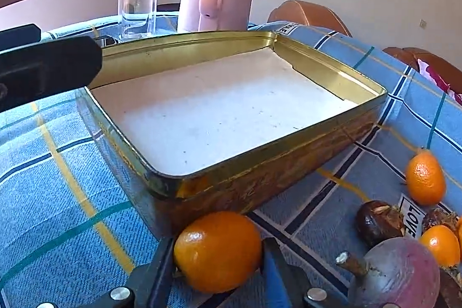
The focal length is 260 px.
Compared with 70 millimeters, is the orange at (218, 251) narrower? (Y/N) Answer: Y
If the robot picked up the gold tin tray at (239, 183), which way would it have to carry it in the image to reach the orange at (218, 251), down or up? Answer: down
